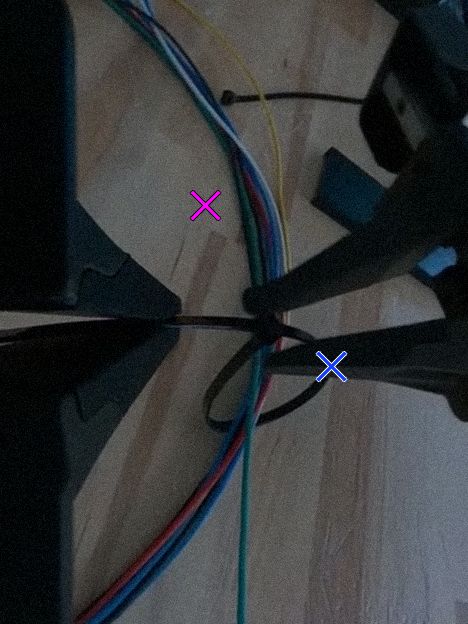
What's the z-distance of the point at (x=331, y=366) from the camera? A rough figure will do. about 122 mm
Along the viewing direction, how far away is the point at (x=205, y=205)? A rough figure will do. about 217 mm
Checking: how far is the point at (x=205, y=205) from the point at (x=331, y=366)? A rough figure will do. about 126 mm
